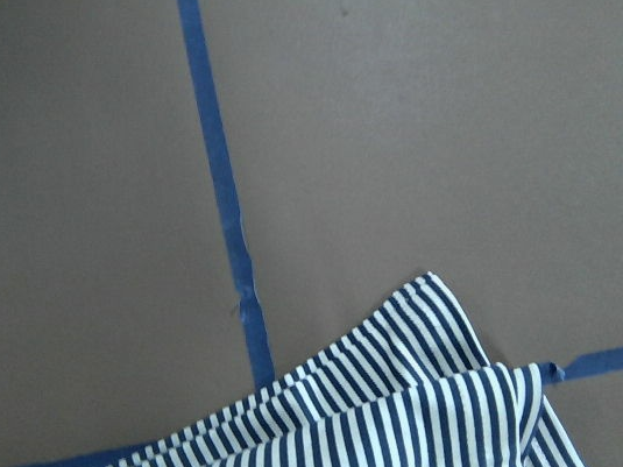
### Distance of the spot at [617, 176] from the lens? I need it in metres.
That's 0.257 metres.

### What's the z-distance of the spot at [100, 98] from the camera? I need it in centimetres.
Roughly 24.9 centimetres from the viewpoint.

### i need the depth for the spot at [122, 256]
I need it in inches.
Close to 9.3 inches.

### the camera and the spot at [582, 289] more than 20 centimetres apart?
yes

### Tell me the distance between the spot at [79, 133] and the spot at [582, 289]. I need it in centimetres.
Looks like 23.9 centimetres.

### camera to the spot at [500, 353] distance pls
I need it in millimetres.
I'd estimate 239 millimetres.

